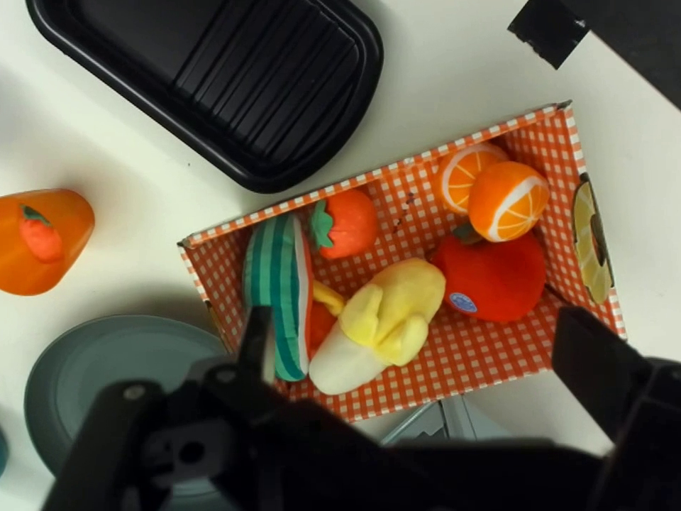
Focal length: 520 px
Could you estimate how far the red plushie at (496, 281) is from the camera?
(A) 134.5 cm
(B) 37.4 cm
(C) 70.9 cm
B
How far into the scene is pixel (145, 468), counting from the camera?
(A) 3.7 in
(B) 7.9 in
A
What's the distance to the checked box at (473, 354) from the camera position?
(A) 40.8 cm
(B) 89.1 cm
A
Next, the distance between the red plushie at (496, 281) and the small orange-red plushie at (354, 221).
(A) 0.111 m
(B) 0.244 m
A
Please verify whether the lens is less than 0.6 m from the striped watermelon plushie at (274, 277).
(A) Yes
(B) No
A
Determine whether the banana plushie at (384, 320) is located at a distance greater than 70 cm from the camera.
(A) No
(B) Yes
A
